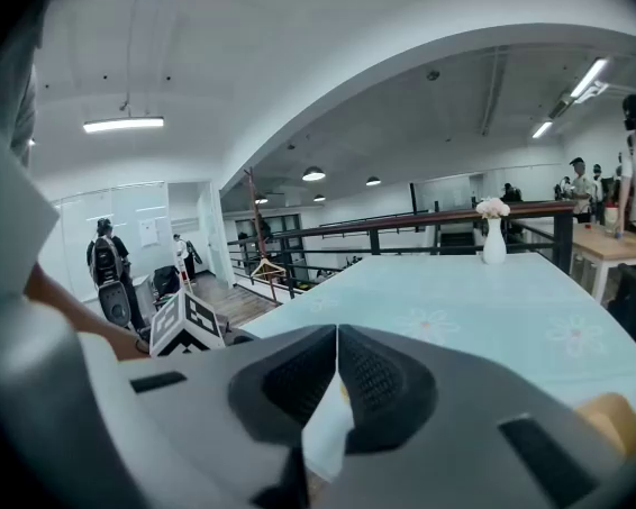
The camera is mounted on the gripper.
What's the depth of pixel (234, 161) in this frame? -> about 258.7 centimeters
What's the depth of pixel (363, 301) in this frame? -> about 54.6 centimeters
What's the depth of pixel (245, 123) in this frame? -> about 213.9 centimeters
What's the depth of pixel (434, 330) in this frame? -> about 32.5 centimeters
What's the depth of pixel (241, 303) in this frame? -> about 258.3 centimeters
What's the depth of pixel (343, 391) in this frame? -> about 25.0 centimeters
